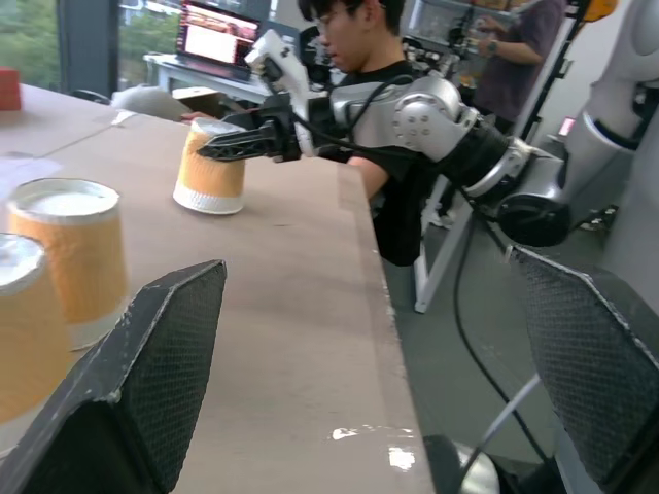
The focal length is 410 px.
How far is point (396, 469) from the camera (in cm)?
22.3
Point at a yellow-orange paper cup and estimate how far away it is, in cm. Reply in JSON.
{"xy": [69, 215], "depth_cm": 21.7}
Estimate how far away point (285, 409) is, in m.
0.239
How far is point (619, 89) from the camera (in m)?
0.313
